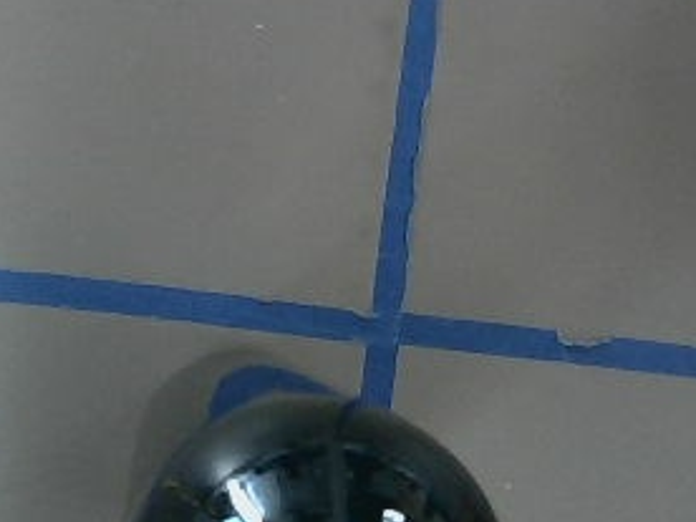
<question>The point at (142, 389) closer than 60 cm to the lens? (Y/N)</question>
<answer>Y.</answer>
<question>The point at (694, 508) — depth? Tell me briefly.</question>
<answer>Somewhere near 38.5 cm.</answer>
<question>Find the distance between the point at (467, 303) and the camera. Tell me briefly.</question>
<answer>About 37.2 cm.</answer>
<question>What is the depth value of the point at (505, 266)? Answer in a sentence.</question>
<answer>The point at (505, 266) sits about 37.4 cm away.</answer>
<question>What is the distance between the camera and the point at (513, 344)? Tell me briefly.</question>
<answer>About 37.4 cm.</answer>
